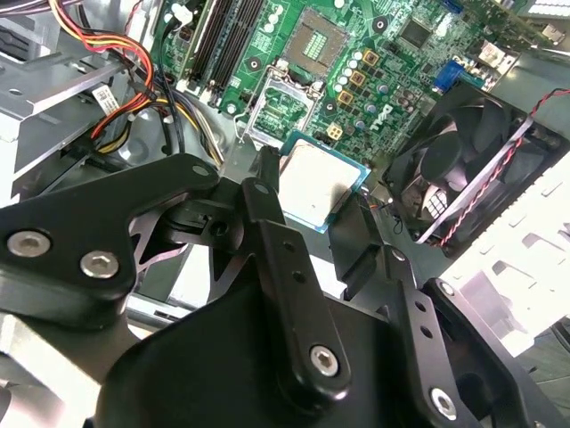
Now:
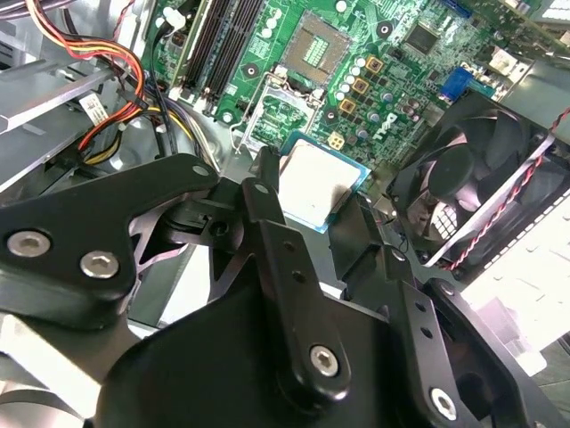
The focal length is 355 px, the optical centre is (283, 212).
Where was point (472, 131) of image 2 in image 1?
[461, 119]
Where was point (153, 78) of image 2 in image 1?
[161, 70]
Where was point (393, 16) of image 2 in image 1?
[388, 12]
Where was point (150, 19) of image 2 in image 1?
[159, 15]
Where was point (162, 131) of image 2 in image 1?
[169, 122]
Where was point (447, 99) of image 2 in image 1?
[440, 91]
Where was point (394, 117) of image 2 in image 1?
[389, 108]
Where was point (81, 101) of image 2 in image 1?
[94, 92]
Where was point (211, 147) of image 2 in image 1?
[216, 138]
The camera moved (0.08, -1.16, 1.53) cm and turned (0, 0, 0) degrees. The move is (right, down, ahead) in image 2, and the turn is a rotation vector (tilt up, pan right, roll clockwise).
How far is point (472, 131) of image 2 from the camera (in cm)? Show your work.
Match in image 1: (461, 119)
Lens distortion: small
With the camera's turn undone = (461, 119) rotated by (0, 0, 0) degrees = (461, 119)
Disparity in y = 119 - 131 = -12 px
Pixels from centre = 119 - 212 = -93 px
Depth = (focal length * move down - pixels from centre * move ahead) / disparity = (355 * (-1.16) - (-93) * 1.53) / (-12) = (-411.8 - (-142.29)) / (-12) = -269.51 / (-12) = 22.5 cm
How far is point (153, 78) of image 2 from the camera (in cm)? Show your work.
Match in image 1: (161, 70)
Lens distortion: small
With the camera's turn undone = (161, 70) rotated by (0, 0, 0) degrees = (161, 70)
Disparity in x = 161 - 153 = 8 px, too small to triangulate
Depth by eye: about 26.7 cm
